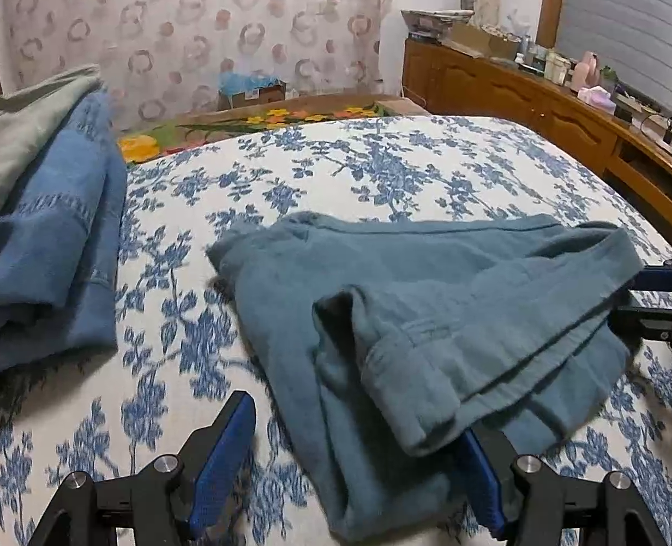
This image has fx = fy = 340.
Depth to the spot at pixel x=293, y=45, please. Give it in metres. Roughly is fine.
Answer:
1.54
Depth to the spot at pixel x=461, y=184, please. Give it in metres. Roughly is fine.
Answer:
0.25
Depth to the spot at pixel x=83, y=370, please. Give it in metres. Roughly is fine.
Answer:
0.13
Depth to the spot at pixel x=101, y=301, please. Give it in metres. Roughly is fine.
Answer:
0.14
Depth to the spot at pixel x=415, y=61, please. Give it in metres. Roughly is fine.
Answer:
1.71
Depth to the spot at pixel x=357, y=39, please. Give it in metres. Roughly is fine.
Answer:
1.60
